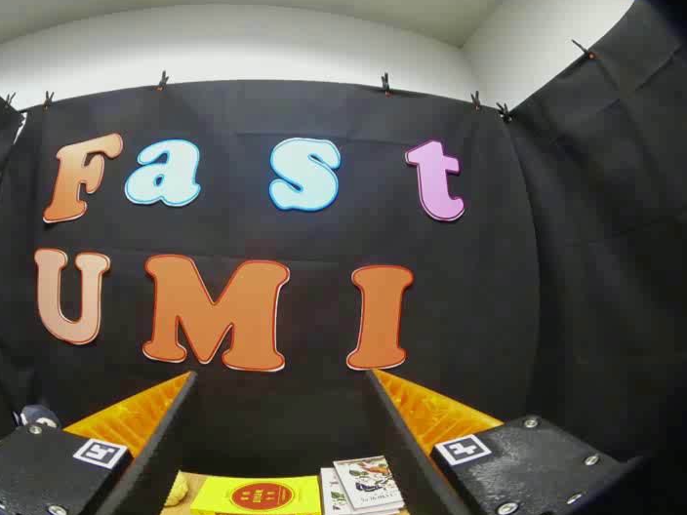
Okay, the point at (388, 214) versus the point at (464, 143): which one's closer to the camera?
The point at (388, 214)
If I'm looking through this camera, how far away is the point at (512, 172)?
Approximately 40.2 inches
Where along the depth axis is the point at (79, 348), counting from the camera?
Approximately 25.3 inches
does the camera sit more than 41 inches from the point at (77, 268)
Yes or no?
No
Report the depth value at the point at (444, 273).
Approximately 34.0 inches
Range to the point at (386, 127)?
Approximately 38.7 inches
